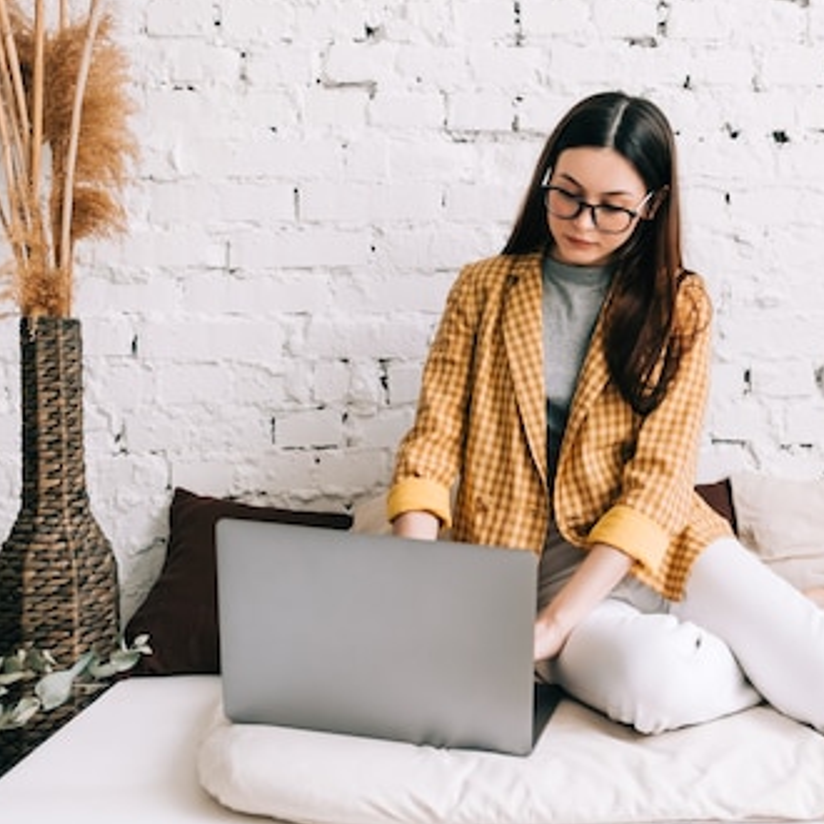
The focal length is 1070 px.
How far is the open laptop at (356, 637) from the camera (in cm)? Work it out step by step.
Edge pixels: (218, 616), (533, 650)
Real span ≈ 36.4 cm
Span in the image = √((533 − 218)² + (650 − 616)²) = 317 px
Depth = focal length × real span ÷ span in the image = 1070 × 36.4 ÷ 317 = 122.9 cm
